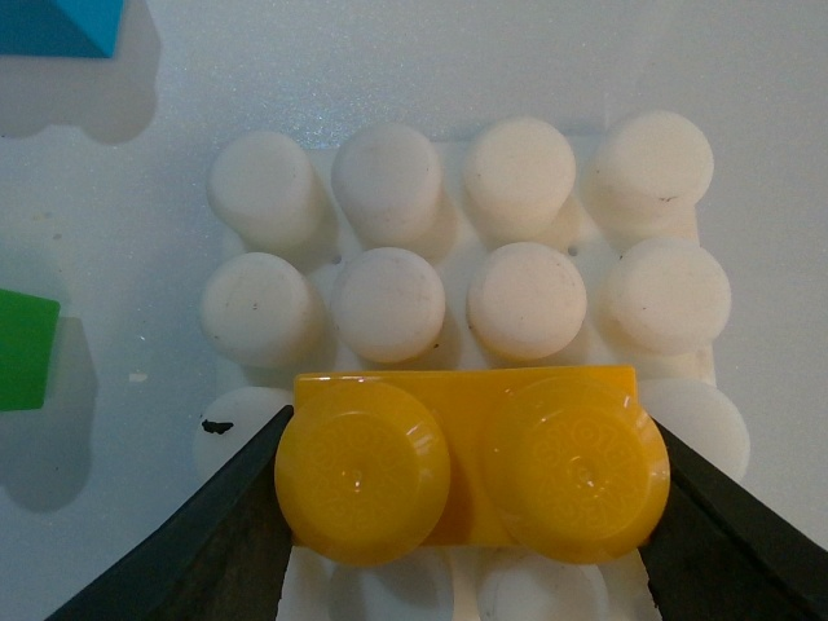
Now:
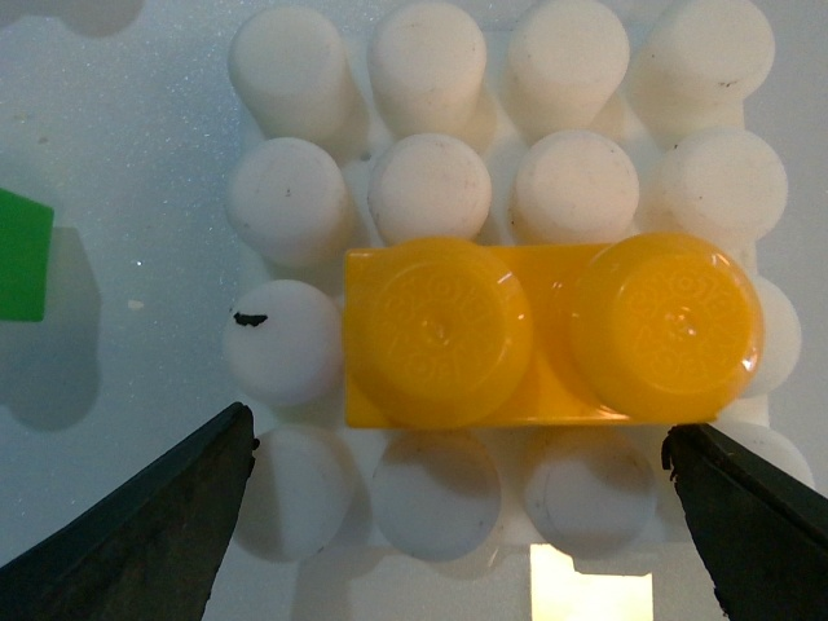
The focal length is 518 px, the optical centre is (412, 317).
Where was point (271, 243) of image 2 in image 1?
[239, 352]
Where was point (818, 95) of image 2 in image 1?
[780, 190]
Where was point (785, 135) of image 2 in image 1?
[749, 229]
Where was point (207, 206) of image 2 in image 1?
[196, 301]
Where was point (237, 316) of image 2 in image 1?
[205, 423]
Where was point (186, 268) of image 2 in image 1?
[176, 359]
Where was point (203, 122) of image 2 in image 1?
[195, 222]
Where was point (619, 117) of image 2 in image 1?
[574, 223]
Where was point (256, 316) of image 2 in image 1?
[223, 423]
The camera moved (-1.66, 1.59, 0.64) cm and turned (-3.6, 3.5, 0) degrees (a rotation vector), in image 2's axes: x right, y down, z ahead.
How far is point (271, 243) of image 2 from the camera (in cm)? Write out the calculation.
Same point in image 1: (239, 352)
Lens distortion: small
Corrected for the turn = (239, 352) rotated by (3.6, -3.5, 0) degrees = (203, 320)
Shift in y = 320 - 243 = 77 px
Pixels from centre = 320 - 317 = 3 px
Depth = (focal length * move down - pixels from centre * move ahead) / shift = (518 * 1.59 - 3 * 0.64) / 77 = (823.62 - 1.92) / 77 = 821.7 / 77 = 10.7 cm
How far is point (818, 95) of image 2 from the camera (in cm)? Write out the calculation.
Same point in image 1: (780, 190)
Lens distortion: small
Corrected for the turn = (780, 190) rotated by (3.6, -3.5, 0) degrees = (740, 161)
Shift in x = 740 - 818 = -78 px
Pixels from centre = 740 - 412 = 328 px
Depth = (focal length * move right - pixels from centre * move ahead) / shift = (518 * (-1.66) - 328 * 0.64) / (-78) = (-859.88 - 209.92) / (-78) = -1069.8 / (-78) = 13.7 cm
